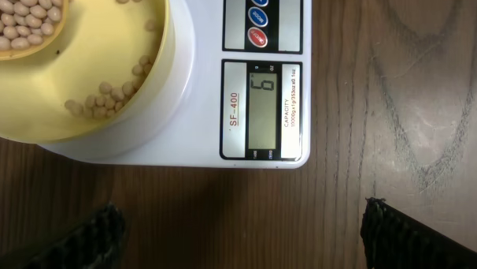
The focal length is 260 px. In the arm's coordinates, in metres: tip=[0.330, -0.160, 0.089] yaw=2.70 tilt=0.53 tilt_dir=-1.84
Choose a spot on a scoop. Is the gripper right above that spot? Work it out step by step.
Scoop: pixel (12, 54)
Going straight down, the gripper lands at: (255, 181)
Gap right in the picture ~ -0.135 m
Gap up in the picture ~ 0.077 m
Picture right, in the arm's axes = (cos(yaw), sin(yaw)) = (cos(2.70), sin(2.70)) = (-0.904, 0.427)
Picture up, in the arm's axes = (-sin(yaw), cos(yaw)) = (-0.427, -0.904)
Move = gap right * picture right + gap up * picture up = -0.135 * (-0.904, 0.427) + 0.077 * (-0.427, -0.904) = (0.089, -0.127) m
Goal = tip + move = (0.330, -0.160) + (0.089, -0.127) = (0.419, -0.287) m
Distance to move = sqrt(0.089**2 + (-0.127)**2) = 0.155 m
Lined up (within 0.02 m)? 0.155 >= 0.02, so no
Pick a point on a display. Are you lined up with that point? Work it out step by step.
Display: pixel (262, 80)
Going straight down, the gripper lands at: (255, 181)
Gap right in the picture ~ 0.005 m
Gap up in the picture ~ 0.071 m
Picture right, in the arm's axes = (cos(yaw), sin(yaw)) = (cos(2.70), sin(2.70)) = (-0.904, 0.427)
Picture up, in the arm's axes = (-sin(yaw), cos(yaw)) = (-0.427, -0.904)
Move = gap right * picture right + gap up * picture up = 0.005 * (-0.904, 0.427) + 0.071 * (-0.427, -0.904) = (-0.035, -0.062) m
Goal = tip + move = (0.330, -0.160) + (-0.035, -0.062) = (0.295, -0.222) m
Distance to move = sqrt((-0.035)**2 + (-0.062)**2) = 0.071 m
Lined up (within 0.02 m)? 0.071 >= 0.02, so no
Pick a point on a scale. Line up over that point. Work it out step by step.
Scale: pixel (225, 118)
Going straight down, the gripper lands at: (255, 181)
Gap right in the picture ~ -0.019 m
Gap up in the picture ~ 0.045 m
Picture right, in the arm's axes = (cos(yaw), sin(yaw)) = (cos(2.70), sin(2.70)) = (-0.904, 0.427)
Picture up, in the arm's axes = (-sin(yaw), cos(yaw)) = (-0.427, -0.904)
Move = gap right * picture right + gap up * picture up = -0.019 * (-0.904, 0.427) + 0.045 * (-0.427, -0.904) = (-0.002, -0.049) m
Goal = tip + move = (0.330, -0.160) + (-0.002, -0.049) = (0.328, -0.209) m
Distance to move = sqrt((-0.002)**2 + (-0.049)**2) = 0.049 m
Lined up before moving (within 0.02 m)? 0.049 >= 0.02, so no
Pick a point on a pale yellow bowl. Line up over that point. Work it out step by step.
Pale yellow bowl: pixel (101, 43)
Going straight down, the gripper lands at: (255, 181)
Gap right in the picture ~ -0.092 m
Gap up in the picture ~ 0.088 m
Picture right, in the arm's axes = (cos(yaw), sin(yaw)) = (cos(2.70), sin(2.70)) = (-0.904, 0.427)
Picture up, in the arm's axes = (-sin(yaw), cos(yaw)) = (-0.427, -0.904)
Move = gap right * picture right + gap up * picture up = -0.092 * (-0.904, 0.427) + 0.088 * (-0.427, -0.904) = (0.046, -0.119) m
Goal = tip + move = (0.330, -0.160) + (0.046, -0.119) = (0.376, -0.279) m
Distance to move = sqrt(0.046**2 + (-0.119)**2) = 0.128 m
Lined up before moving (within 0.02 m)? 0.128 >= 0.02, so no
